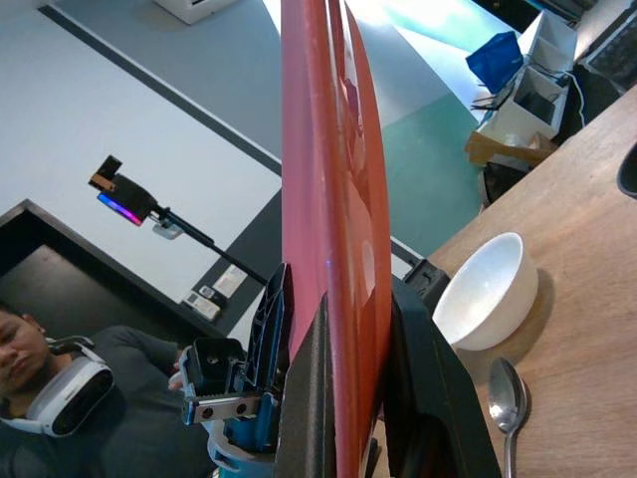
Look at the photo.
**From where this photo was taken, how far away is the white bowl @ (489, 291)?**
47.2 cm

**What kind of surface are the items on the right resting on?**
They are resting on a light brown wooden tabletop.

**How much farther from the viewer is the point at (522, 312) than the point at (244, 392)?**
13.1 cm

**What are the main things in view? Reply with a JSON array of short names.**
["white bowl", "metal spoon", "pink and orange object in the gripper", "black gripper fingers", "wooden table", "person", "white headset"]

**The point at (123, 412) or the point at (463, 241): which one is nearer the camera?**
the point at (463, 241)

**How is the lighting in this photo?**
Bright indoor lighting

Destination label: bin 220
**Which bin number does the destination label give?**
Bin 220

